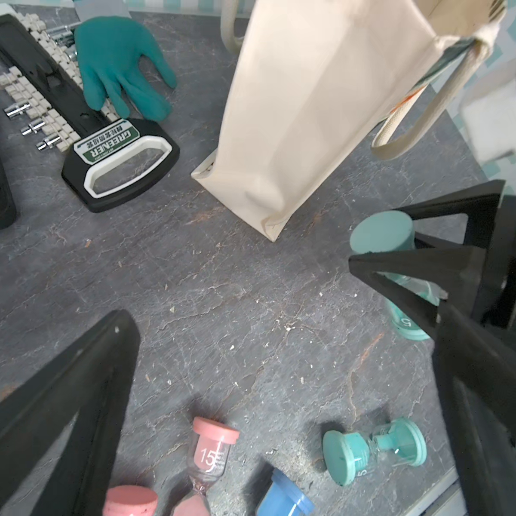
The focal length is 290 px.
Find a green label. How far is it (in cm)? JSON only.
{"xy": [121, 133], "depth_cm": 33.4}
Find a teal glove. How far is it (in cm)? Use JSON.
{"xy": [112, 40], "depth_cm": 34.7}
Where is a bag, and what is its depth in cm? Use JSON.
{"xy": [339, 65], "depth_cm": 18.0}
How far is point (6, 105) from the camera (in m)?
0.327
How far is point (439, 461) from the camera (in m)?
0.356
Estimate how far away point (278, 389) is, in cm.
33.3
